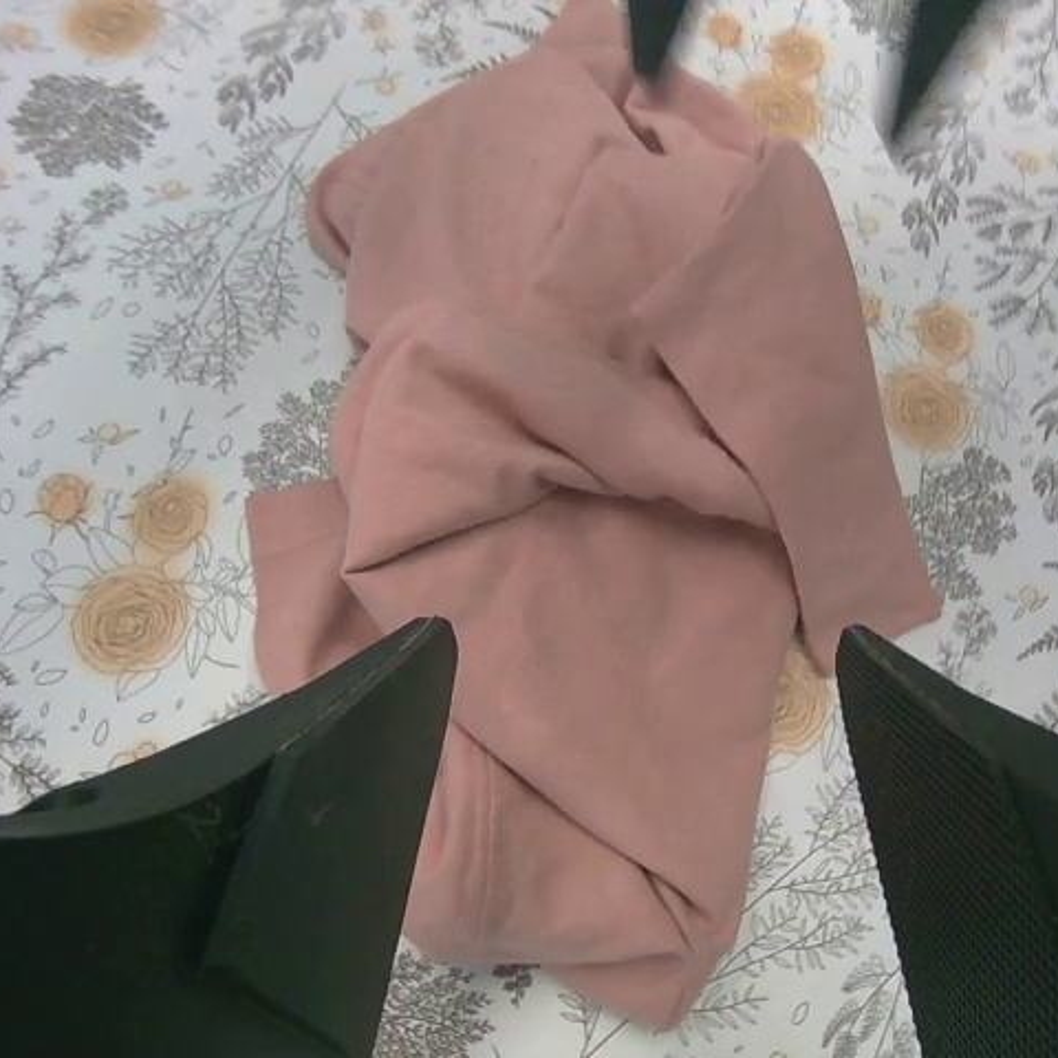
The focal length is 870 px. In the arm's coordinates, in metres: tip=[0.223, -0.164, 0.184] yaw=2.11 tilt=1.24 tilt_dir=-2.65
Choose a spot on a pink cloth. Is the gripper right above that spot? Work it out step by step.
Pink cloth: at (611, 461)
Spot straight below the gripper: (590, 737)
Gap right in the image ≈ 0.004 m
Gap up in the image ≈ 0.086 m
Image right, in the arm's axes = (cos(yaw), sin(yaw)) = (cos(2.11), sin(2.11)) = (-0.513, 0.858)
Image up, in the arm's axes = (-sin(yaw), cos(yaw)) = (-0.858, -0.513)
Move = gap right × image right + gap up × image up = 0.004 × (-0.513, 0.858) + 0.086 × (-0.858, -0.513) = (-0.076, -0.041) m
Goal = tip + move = (0.223, -0.164) + (-0.076, -0.041) = (0.147, -0.205) m
Length of the move = √((-0.076)² + (-0.041)²) = 0.086 m
Lined up (within 0.02 m)? 0.086 ≥ 0.02, so no
